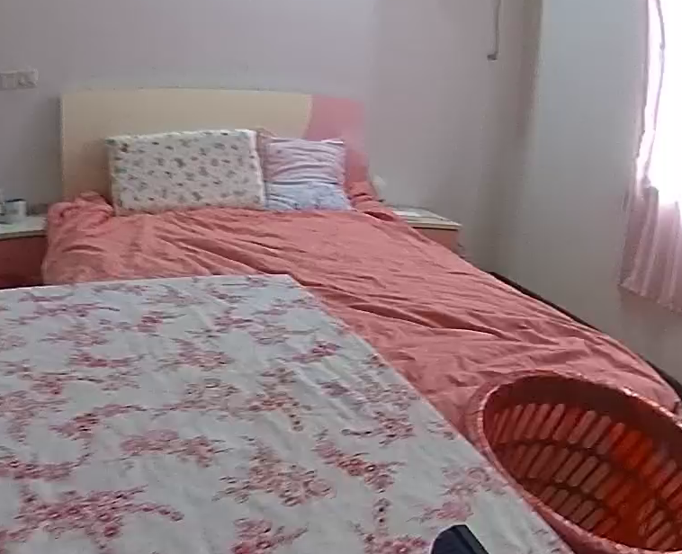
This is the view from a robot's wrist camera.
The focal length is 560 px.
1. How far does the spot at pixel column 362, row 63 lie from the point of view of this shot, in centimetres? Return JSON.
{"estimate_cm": 287.6}
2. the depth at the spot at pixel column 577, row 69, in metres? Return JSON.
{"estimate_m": 2.916}
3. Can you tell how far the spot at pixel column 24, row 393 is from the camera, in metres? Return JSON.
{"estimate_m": 0.368}
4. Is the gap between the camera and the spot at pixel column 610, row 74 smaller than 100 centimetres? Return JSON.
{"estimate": false}
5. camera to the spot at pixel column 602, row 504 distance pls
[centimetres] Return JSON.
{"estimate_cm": 54.8}
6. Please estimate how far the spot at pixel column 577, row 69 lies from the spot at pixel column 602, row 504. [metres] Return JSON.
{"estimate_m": 3.011}
